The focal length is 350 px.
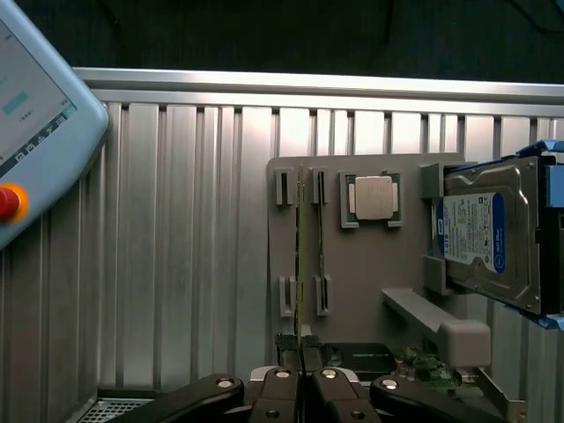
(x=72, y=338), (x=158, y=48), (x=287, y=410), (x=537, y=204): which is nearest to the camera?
(x=287, y=410)

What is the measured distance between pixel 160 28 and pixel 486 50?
1.168 m

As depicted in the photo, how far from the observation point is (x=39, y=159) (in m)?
0.322

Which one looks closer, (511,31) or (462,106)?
(462,106)

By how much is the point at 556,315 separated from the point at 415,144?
21.1cm

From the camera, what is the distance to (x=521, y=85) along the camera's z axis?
0.374 m

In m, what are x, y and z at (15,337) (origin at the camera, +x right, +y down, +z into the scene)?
(-0.279, 0.129, 0.360)

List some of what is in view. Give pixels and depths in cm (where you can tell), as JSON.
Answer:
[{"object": "square processor chip", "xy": [373, 196], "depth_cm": 34.9}, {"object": "ram", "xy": [300, 263]}, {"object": "grey pendant", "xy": [35, 133], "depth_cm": 32.7}, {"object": "slatted metal bench", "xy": [176, 220], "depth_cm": 36.6}, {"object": "silver hard drive", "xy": [489, 239], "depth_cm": 26.4}, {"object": "grey holder", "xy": [361, 282], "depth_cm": 36.3}]

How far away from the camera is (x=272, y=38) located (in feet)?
3.978

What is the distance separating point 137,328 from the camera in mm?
366

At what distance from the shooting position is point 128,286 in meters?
0.365

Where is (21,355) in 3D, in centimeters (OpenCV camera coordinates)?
(-27.3, 14.7, 36.0)

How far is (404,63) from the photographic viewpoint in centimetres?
122.9

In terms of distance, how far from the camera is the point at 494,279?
258mm

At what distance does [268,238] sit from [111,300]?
0.179 m

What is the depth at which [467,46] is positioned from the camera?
1.241 metres

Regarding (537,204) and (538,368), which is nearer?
(537,204)

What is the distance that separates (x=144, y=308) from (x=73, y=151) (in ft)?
0.565
